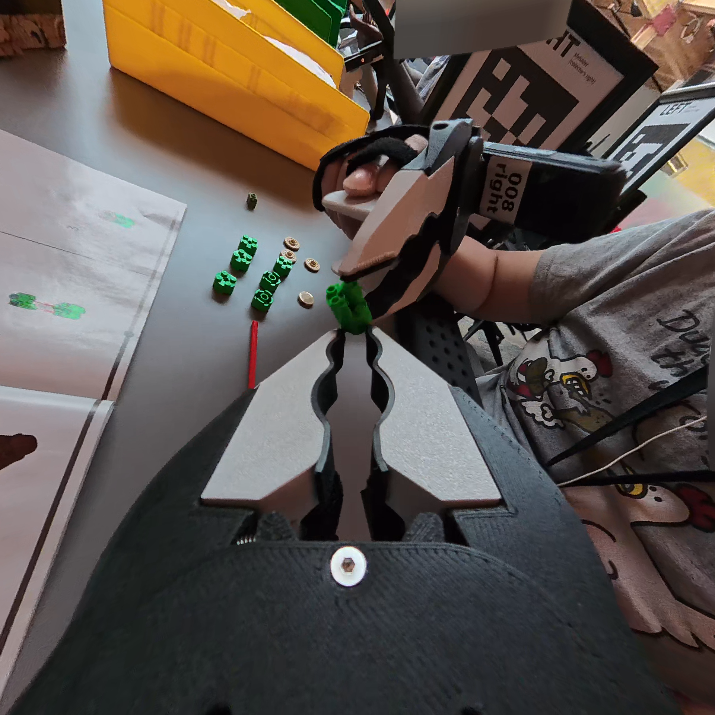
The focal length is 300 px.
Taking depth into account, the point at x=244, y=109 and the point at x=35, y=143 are 22.5 cm apart.
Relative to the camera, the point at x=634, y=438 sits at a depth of 26.1 cm.
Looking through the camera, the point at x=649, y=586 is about 23.2 cm away.
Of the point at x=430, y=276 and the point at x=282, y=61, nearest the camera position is the point at x=430, y=276.
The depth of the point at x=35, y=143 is 22.2 cm.
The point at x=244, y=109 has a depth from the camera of 36.5 cm.
